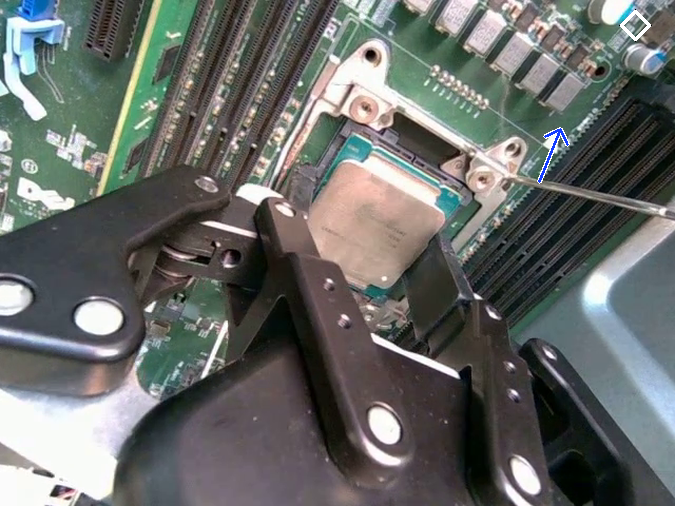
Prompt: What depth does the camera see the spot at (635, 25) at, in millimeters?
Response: 119 millimetres.

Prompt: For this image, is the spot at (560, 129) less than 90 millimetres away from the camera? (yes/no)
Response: No.

